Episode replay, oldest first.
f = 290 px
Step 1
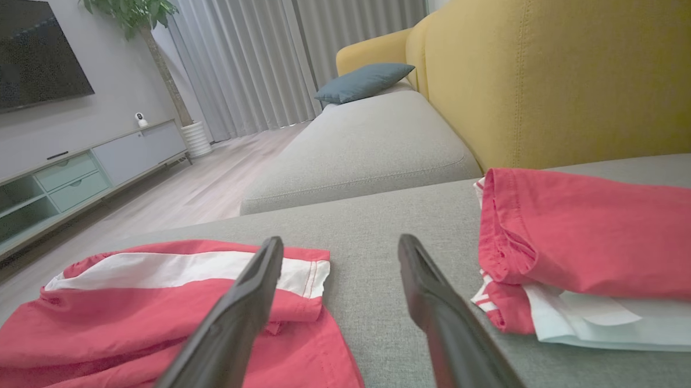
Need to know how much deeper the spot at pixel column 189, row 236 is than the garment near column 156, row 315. approx. 24.1 cm
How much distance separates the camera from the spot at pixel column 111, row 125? approx. 257.4 cm
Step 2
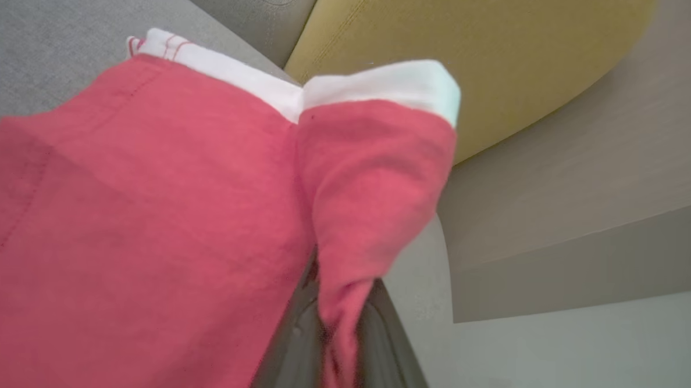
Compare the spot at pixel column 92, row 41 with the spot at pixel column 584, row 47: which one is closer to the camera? the spot at pixel column 92, row 41
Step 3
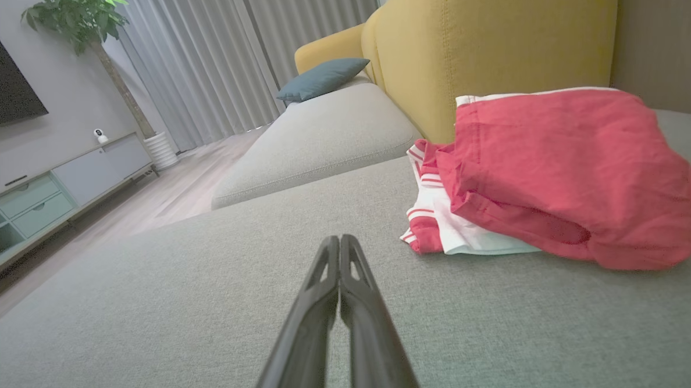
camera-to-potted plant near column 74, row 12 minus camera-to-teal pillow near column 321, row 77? approx. 83.1 cm
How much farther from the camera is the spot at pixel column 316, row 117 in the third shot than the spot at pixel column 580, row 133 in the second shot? 66.0 cm
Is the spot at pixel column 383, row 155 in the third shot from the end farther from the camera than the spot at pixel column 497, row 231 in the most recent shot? yes
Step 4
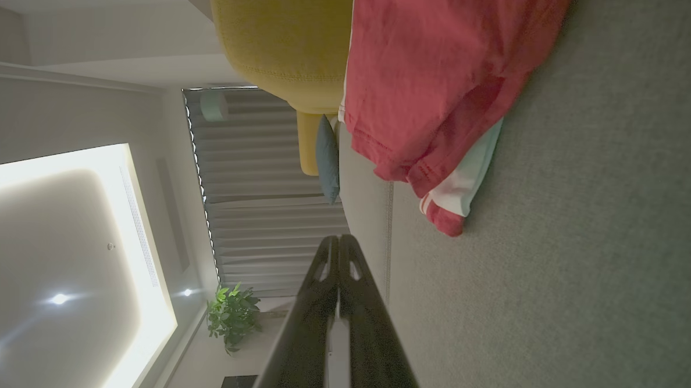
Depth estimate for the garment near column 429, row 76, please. approx. 16.3 cm
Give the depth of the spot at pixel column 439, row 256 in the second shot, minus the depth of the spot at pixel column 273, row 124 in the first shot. -357.4 cm
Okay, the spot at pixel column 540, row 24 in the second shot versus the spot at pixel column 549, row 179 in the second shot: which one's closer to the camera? the spot at pixel column 540, row 24 in the second shot
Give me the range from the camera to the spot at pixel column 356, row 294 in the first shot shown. approx. 23.2 cm
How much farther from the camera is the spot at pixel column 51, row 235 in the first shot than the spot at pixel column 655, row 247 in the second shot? 162.4 cm
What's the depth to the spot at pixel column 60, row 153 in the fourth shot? approx. 205.5 cm
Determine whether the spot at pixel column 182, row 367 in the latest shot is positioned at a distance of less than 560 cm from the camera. yes
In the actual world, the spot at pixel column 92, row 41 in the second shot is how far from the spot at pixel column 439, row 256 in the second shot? approx. 41.2 cm
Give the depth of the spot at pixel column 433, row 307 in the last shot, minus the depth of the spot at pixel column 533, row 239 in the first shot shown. 6.3 cm
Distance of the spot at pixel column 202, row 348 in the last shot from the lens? approx. 327.0 cm
